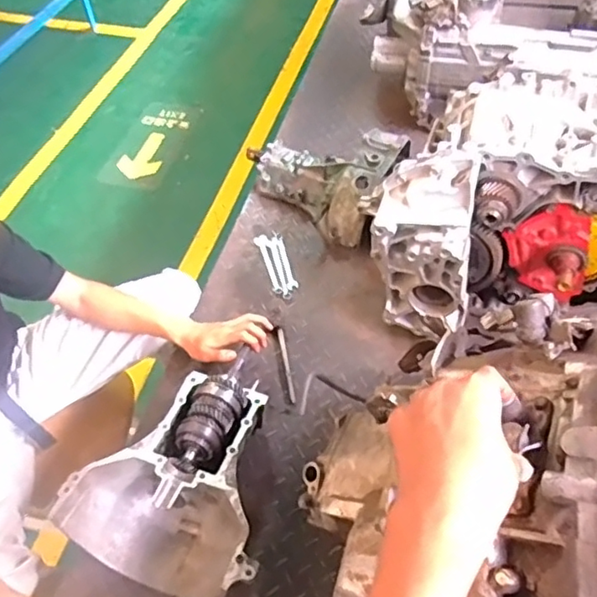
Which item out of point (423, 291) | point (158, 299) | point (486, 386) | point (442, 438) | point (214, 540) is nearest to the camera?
point (442, 438)

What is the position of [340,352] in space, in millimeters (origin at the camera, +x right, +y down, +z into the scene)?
(79, 103, 1108)

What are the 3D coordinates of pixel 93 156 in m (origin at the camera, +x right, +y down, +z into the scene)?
(-0.950, -0.659, 2.691)

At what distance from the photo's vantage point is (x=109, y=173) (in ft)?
8.382

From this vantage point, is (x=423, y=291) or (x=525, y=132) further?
(x=423, y=291)

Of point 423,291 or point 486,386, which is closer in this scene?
point 486,386

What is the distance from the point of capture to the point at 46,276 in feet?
3.598

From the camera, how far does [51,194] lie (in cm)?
242.4

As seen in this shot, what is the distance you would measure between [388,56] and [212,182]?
121.2cm

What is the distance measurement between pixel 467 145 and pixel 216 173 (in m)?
1.772

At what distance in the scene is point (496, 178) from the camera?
2.959ft

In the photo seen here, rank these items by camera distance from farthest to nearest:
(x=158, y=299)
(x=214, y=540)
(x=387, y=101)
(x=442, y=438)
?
(x=387, y=101) > (x=158, y=299) > (x=214, y=540) > (x=442, y=438)

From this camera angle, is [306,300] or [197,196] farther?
[197,196]

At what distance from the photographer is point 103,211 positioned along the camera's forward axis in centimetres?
238.6

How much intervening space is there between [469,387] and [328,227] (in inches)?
35.18

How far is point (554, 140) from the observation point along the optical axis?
909mm

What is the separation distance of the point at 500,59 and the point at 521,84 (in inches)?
18.72

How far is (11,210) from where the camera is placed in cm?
222.3

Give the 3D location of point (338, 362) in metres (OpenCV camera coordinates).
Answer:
(0.075, 0.122, 1.100)

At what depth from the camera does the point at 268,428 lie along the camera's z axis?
102.9cm

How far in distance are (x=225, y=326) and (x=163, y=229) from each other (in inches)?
56.22

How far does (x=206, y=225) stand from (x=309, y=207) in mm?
1108

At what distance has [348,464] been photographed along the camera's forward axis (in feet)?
2.376
